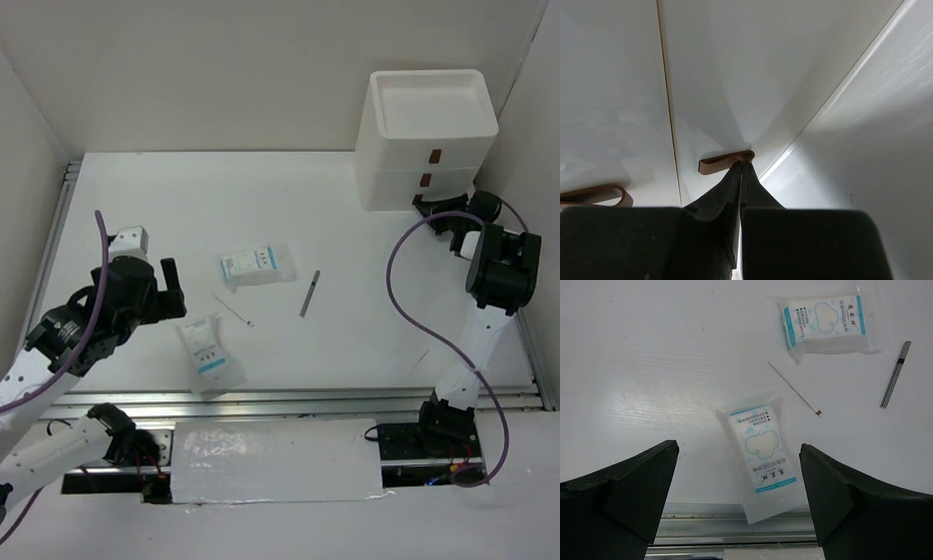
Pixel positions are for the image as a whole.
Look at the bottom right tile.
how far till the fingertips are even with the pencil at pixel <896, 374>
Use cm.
~24 cm
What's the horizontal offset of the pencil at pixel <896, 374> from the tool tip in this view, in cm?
27 cm to the right
